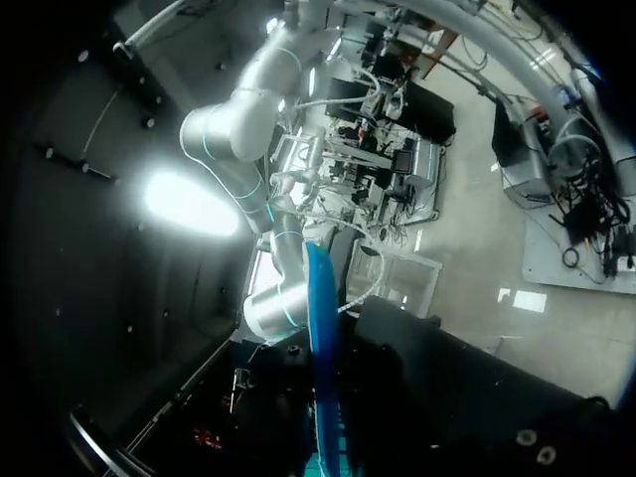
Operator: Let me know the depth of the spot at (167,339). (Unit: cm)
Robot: about 210.6 cm
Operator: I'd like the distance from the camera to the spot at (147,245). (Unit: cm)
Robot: about 172.5 cm
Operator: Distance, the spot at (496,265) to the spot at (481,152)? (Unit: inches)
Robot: about 31.8 in
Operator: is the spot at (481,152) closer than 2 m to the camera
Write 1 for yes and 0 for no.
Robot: 1
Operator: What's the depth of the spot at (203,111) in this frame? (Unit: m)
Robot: about 0.274 m
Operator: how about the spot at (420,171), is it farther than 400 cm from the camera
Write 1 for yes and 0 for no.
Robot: 0
